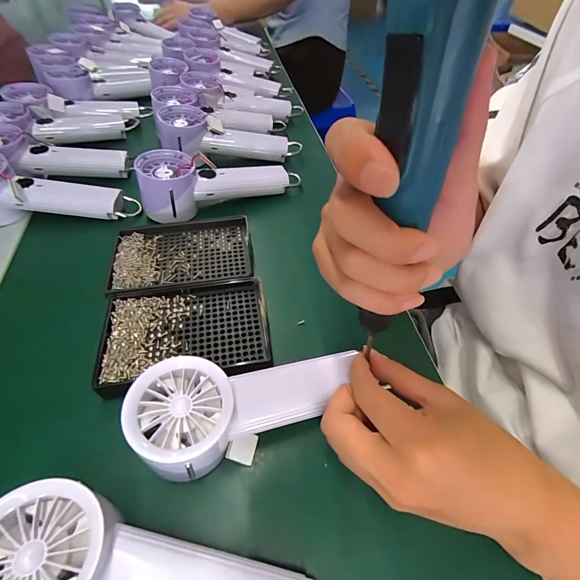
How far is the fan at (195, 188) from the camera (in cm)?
38.3
